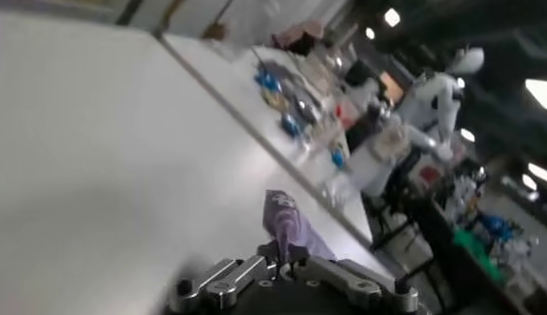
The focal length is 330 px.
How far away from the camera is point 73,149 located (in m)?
0.26

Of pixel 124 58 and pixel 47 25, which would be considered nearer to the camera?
pixel 47 25

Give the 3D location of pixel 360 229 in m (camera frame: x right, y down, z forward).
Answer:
(0.178, 0.148, 0.682)

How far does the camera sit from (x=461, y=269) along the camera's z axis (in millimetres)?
2269

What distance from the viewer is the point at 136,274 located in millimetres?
223

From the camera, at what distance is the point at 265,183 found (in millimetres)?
494

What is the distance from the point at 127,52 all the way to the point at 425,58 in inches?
255.01

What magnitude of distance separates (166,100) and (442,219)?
110.18 inches

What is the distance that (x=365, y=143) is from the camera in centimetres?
68.8

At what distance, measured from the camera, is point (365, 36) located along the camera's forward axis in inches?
239.32

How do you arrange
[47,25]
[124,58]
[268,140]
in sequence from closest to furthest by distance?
[47,25]
[124,58]
[268,140]

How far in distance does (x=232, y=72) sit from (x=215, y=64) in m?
0.07

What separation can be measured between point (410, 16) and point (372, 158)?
19.981ft

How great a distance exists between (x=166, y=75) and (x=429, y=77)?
6.873ft

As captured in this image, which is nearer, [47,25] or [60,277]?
[60,277]

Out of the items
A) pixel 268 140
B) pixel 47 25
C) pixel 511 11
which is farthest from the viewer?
pixel 511 11

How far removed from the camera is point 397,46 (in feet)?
19.80

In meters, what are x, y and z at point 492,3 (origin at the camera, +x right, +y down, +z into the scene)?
(3.052, -2.140, 4.762)

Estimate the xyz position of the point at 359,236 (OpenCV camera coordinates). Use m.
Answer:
(0.174, 0.160, 0.672)

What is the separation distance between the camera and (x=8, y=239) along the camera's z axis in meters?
0.18

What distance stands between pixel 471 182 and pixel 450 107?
436.8cm

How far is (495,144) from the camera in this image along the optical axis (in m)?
6.27

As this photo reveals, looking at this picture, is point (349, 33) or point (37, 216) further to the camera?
point (349, 33)
